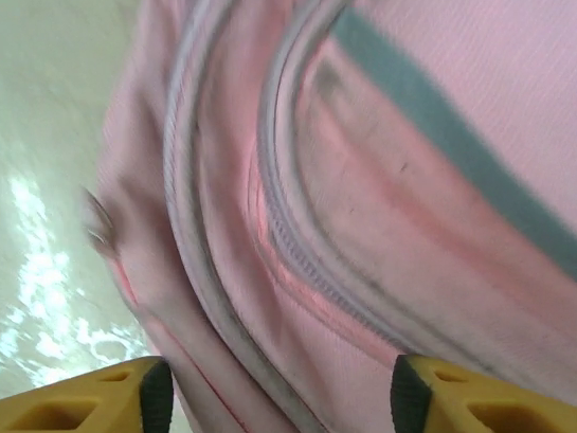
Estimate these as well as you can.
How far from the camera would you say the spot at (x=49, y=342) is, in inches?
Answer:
That's 7.7 in.
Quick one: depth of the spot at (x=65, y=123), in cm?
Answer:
Close to 21.0 cm.
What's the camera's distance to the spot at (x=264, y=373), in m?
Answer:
Maybe 0.142 m.
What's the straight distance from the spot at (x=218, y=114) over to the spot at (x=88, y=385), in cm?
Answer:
Close to 10.4 cm.
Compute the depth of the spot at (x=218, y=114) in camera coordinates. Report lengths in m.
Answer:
Its depth is about 0.153 m.
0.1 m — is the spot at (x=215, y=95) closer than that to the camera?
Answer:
no
